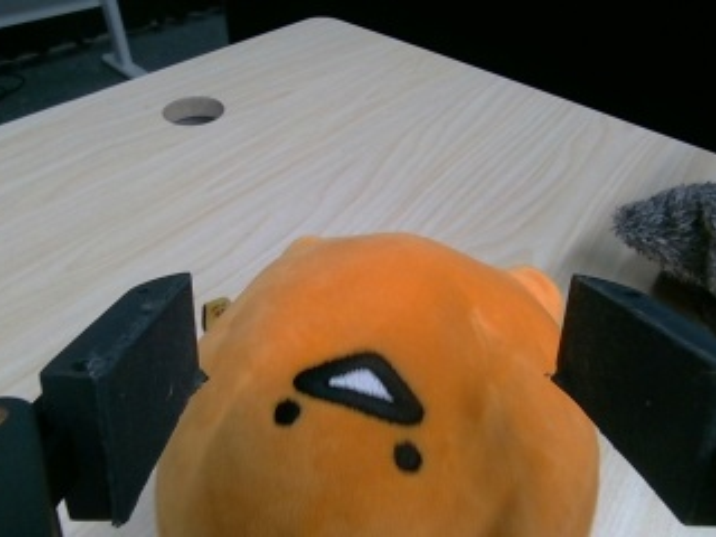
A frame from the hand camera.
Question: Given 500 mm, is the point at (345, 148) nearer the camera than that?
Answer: Yes

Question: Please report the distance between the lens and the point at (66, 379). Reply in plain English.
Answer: Estimated at 60 mm.

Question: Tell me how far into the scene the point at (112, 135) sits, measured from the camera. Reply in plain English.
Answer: The depth is 358 mm.

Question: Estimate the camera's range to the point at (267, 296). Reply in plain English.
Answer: I'd estimate 121 mm.

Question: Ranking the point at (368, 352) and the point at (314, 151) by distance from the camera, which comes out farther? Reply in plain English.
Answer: The point at (314, 151), I'd say.

